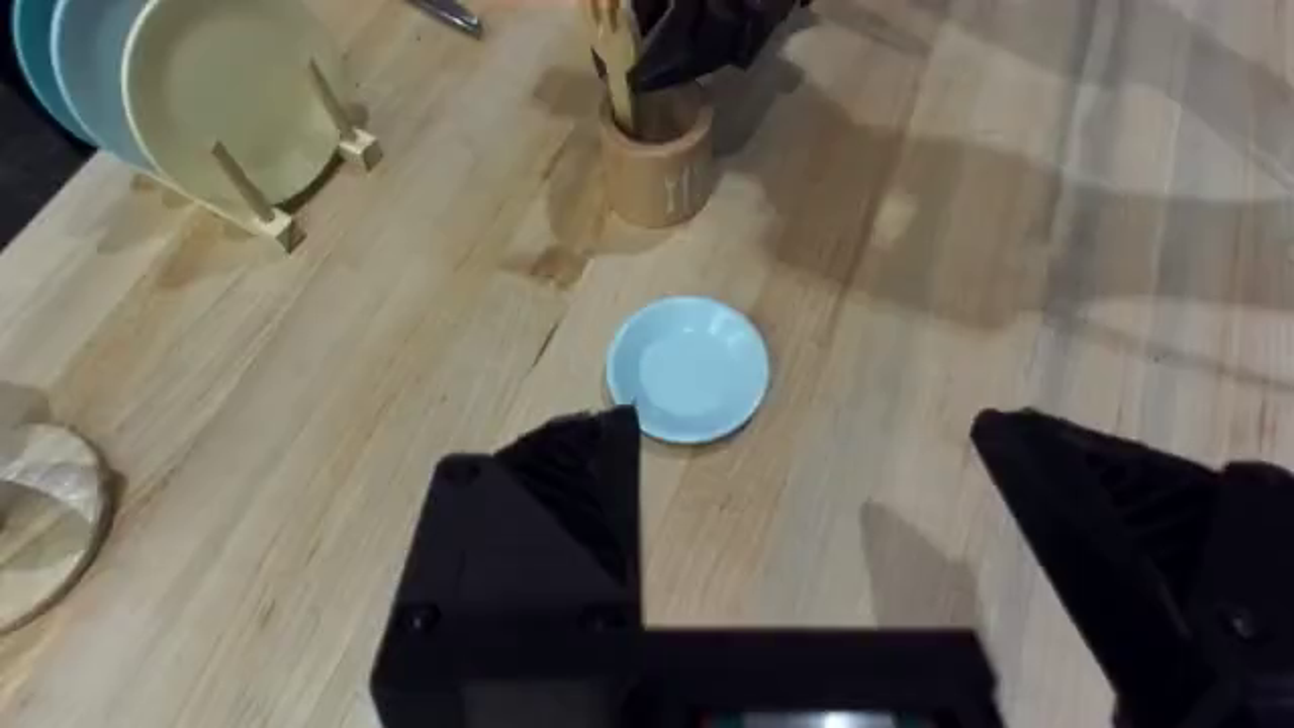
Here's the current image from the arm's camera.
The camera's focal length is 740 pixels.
### How wide is the blue plate at <688, 369>, so I know how far to open the claw? Report lengths in mm.
79 millimeters

